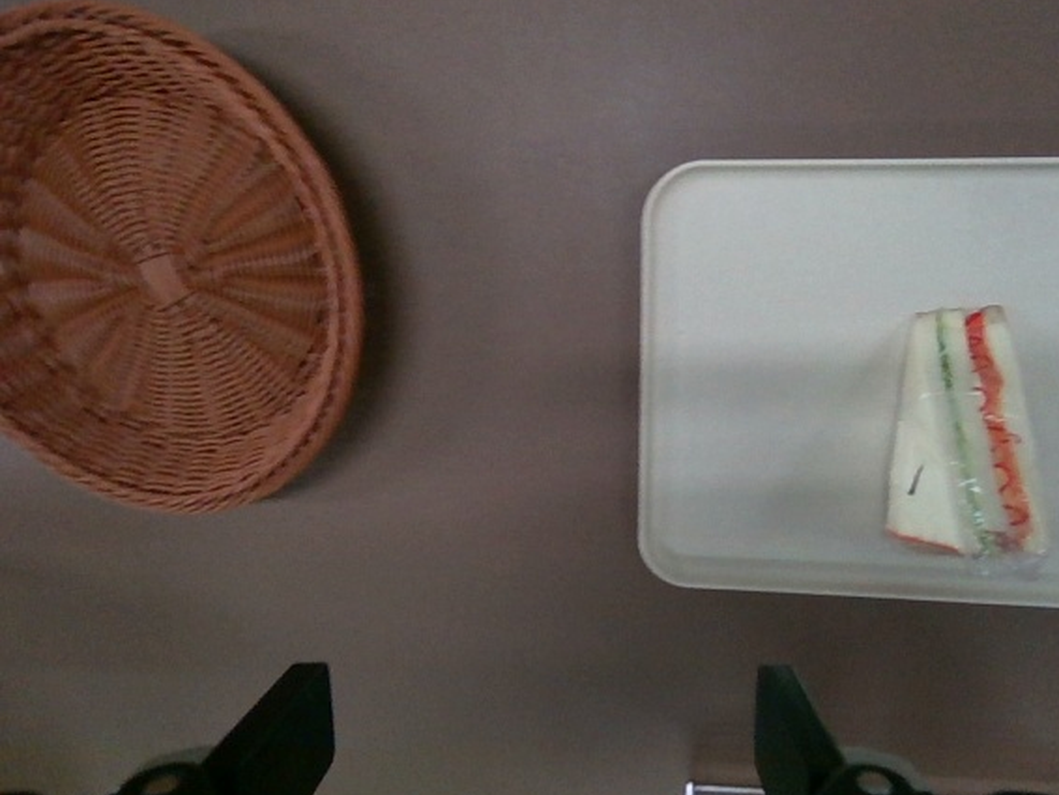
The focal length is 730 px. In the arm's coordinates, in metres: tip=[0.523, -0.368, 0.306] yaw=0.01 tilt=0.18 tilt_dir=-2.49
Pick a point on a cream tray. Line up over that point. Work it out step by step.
Cream tray: pixel (769, 320)
Spot straight below the gripper: (650, 394)
Error right in the image: about 0.070 m
Error up in the image: about 0.047 m
Image right, in the arm's axes = (cos(yaw), sin(yaw)) = (cos(0.01), sin(0.01)) = (1.000, 0.010)
Image up, in the arm's axes = (-sin(yaw), cos(yaw)) = (-0.010, 1.000)
Move = error right * image right + error up * image up = 0.070 * (1.000, 0.010) + 0.047 * (-0.010, 1.000) = (0.070, 0.048) m
Goal = tip + move = (0.523, -0.368) + (0.070, 0.048) = (0.593, -0.320) m
Distance to move = sqrt(0.070^2 + 0.048^2) = 0.085 m
Lined up to begin with (within 0.02 m)? 0.085 >= 0.02, so no
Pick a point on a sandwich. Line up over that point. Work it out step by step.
Sandwich: pixel (964, 459)
Spot straight below the gripper: (650, 394)
Error right in the image: about 0.174 m
Error up in the image: about -0.021 m
Image right, in the arm's axes = (cos(yaw), sin(yaw)) = (cos(0.01), sin(0.01)) = (1.000, 0.010)
Image up, in the arm's axes = (-sin(yaw), cos(yaw)) = (-0.010, 1.000)
Move = error right * image right + error up * image up = 0.174 * (1.000, 0.010) + (-0.021) * (-0.010, 1.000) = (0.174, -0.019) m
Goal = tip + move = (0.523, -0.368) + (0.174, -0.019) = (0.697, -0.387) m
Distance to move = sqrt(0.174^2 + (-0.019)^2) = 0.175 m
Lined up to begin with (within 0.02 m)? 0.175 >= 0.02, so no
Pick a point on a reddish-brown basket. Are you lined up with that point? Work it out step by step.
Reddish-brown basket: pixel (161, 264)
Spot straight below the gripper: (650, 394)
Error right in the image: about -0.309 m
Error up in the image: about 0.081 m
Image right, in the arm's axes = (cos(yaw), sin(yaw)) = (cos(0.01), sin(0.01)) = (1.000, 0.010)
Image up, in the arm's axes = (-sin(yaw), cos(yaw)) = (-0.010, 1.000)
Move = error right * image right + error up * image up = -0.309 * (1.000, 0.010) + 0.081 * (-0.010, 1.000) = (-0.310, 0.078) m
Goal = tip + move = (0.523, -0.368) + (-0.310, 0.078) = (0.213, -0.290) m
Distance to move = sqrt((-0.310)^2 + 0.078^2) = 0.320 m
Lined up (within 0.02 m)? 0.320 >= 0.02, so no
